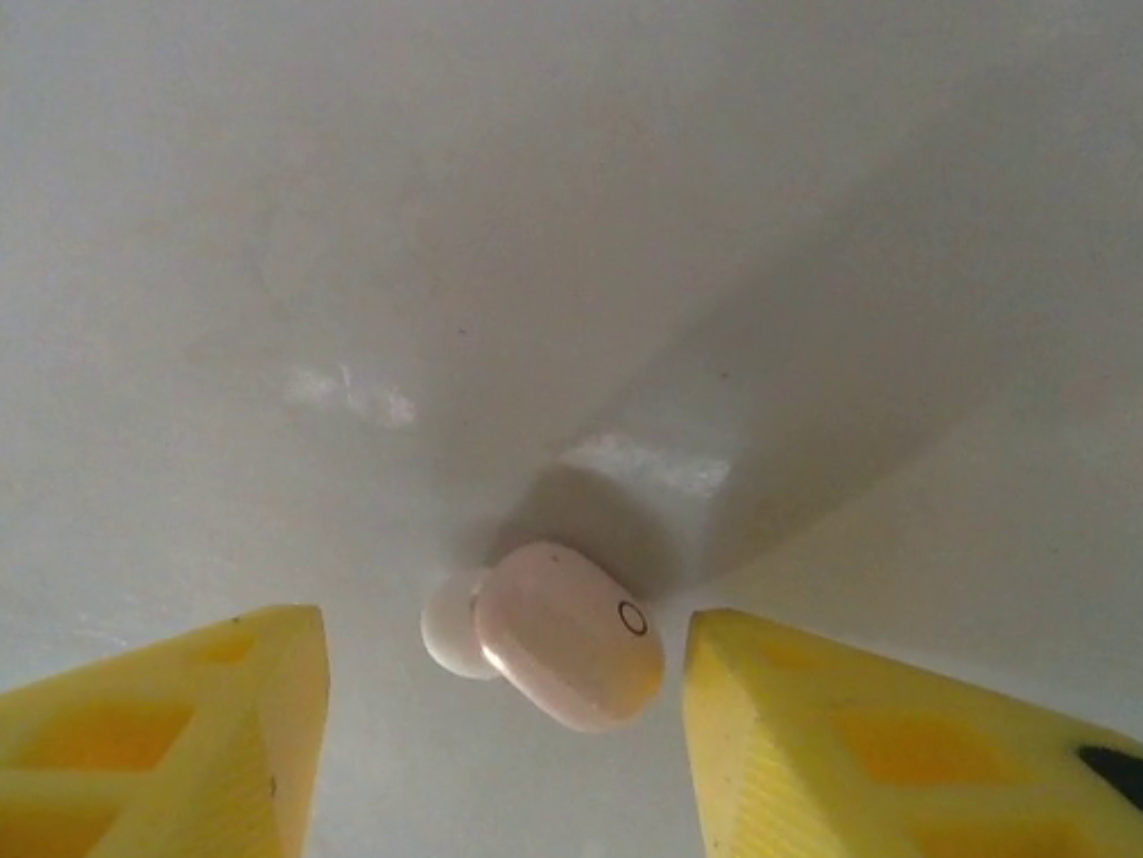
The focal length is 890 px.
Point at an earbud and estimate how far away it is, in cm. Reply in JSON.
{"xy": [546, 619], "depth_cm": 9.5}
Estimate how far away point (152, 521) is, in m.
0.121
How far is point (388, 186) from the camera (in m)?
0.088
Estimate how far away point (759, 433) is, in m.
0.087
